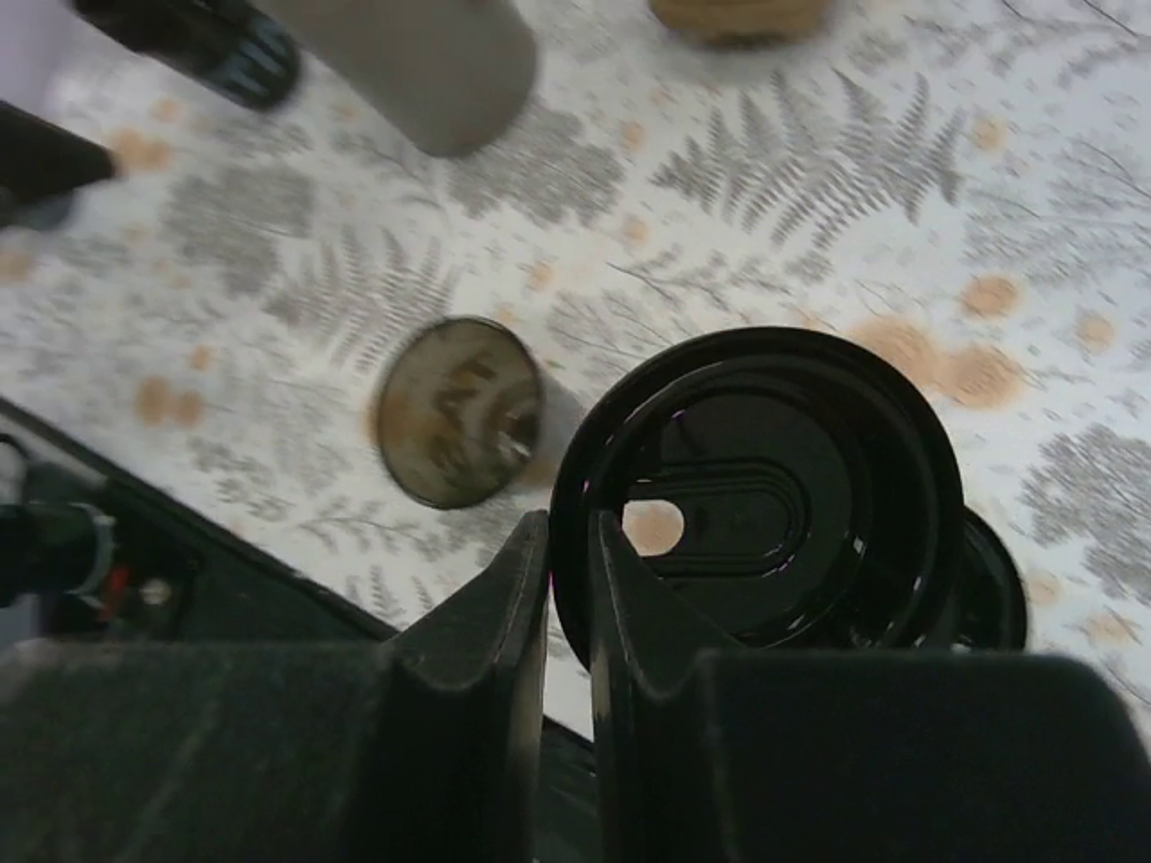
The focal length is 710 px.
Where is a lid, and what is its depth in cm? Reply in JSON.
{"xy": [801, 457], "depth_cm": 15.0}
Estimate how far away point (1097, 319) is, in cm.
31.4
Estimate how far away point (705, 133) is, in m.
0.393
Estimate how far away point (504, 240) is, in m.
0.432
